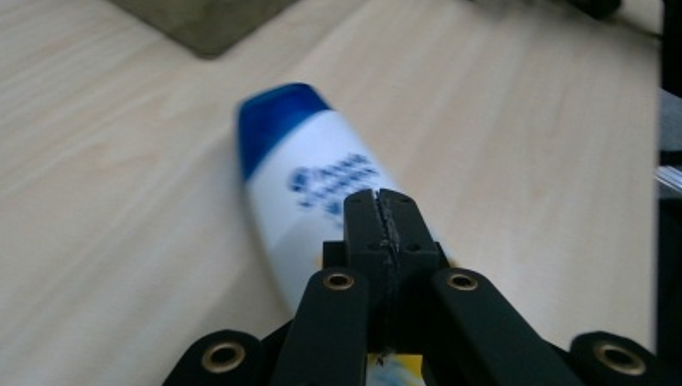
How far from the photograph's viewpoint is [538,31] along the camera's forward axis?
0.971 feet

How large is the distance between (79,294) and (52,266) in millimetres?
16

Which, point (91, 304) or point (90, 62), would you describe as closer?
point (91, 304)

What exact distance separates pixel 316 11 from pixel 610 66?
23.4 cm

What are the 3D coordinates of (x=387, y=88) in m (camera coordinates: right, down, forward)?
(0.028, -0.063, 0.224)

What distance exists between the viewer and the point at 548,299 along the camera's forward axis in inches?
6.75

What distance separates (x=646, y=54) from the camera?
0.313 metres

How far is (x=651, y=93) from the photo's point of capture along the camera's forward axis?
28.3 centimetres

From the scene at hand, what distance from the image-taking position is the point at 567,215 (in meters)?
0.200

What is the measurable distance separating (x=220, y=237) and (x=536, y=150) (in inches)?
7.32

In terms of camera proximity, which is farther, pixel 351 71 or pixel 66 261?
pixel 351 71

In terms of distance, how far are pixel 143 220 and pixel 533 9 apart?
33.8cm

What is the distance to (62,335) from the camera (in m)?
0.126

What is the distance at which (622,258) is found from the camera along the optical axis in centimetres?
19.3

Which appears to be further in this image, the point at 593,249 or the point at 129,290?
the point at 593,249

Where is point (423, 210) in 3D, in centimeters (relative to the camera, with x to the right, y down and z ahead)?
(4.0, 0.8, 18.3)

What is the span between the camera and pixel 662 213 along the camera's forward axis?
0.331 meters

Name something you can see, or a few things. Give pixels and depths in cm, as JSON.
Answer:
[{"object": "bottle", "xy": [311, 191], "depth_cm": 13.6}]
